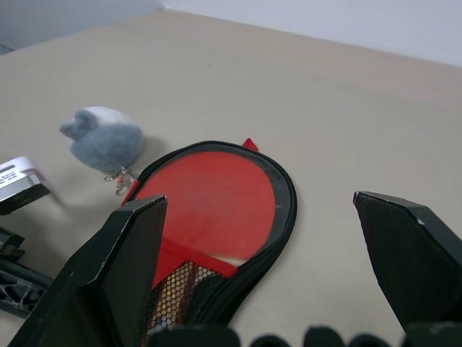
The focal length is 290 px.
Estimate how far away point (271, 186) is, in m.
0.299
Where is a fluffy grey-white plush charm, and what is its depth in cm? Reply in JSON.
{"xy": [106, 137], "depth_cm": 31.5}
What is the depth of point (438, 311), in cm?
6.2
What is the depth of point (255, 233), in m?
0.260
